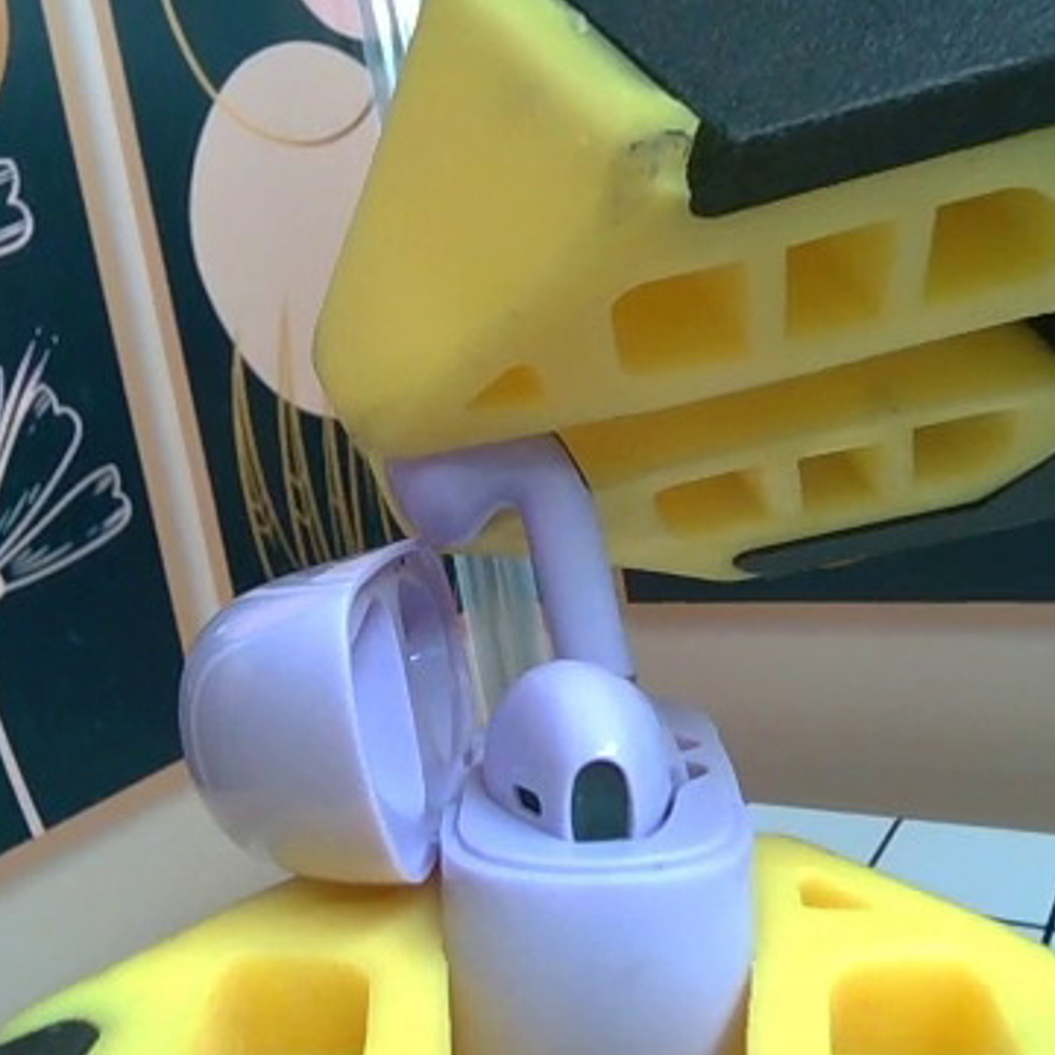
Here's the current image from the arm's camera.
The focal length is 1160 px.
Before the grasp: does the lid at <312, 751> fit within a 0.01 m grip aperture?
no
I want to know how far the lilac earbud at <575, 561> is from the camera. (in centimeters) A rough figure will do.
Looks like 9 cm.
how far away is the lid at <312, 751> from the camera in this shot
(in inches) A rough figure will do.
About 3 in.
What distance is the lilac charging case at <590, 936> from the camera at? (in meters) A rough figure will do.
Roughly 0.06 m from the viewpoint.
